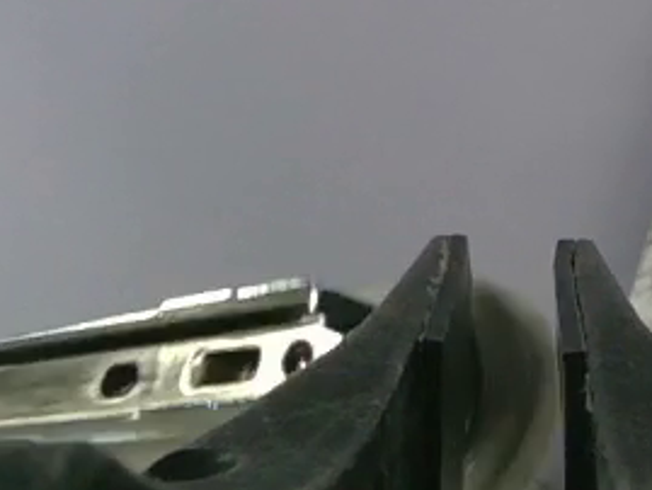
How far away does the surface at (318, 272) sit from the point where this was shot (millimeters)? Somewhere near 778 millimeters.
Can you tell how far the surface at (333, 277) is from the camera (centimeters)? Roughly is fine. Maybe 78 centimeters.
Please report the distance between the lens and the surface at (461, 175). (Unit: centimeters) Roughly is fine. I'd estimate 76 centimeters.
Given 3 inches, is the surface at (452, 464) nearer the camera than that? no
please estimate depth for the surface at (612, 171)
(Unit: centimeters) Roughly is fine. Roughly 77 centimeters from the viewpoint.
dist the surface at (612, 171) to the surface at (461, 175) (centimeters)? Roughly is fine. About 11 centimeters.
